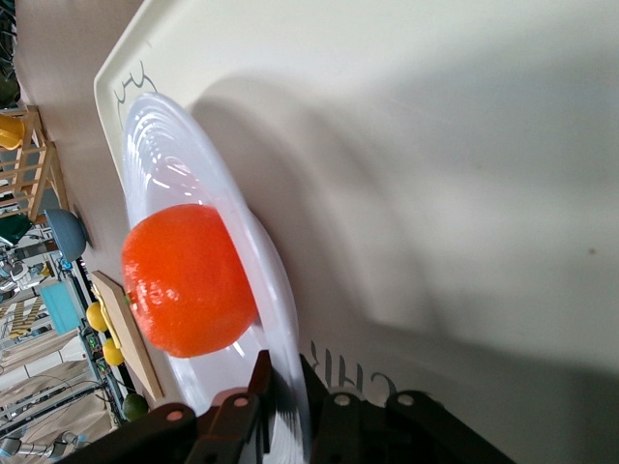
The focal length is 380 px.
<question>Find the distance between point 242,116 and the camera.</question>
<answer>17.4 centimeters</answer>
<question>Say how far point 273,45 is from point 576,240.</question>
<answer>11.9 centimeters</answer>
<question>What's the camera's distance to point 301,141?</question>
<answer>14.7 centimeters</answer>
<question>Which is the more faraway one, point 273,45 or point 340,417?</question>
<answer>point 273,45</answer>
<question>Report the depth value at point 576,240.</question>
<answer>8.2 centimeters</answer>
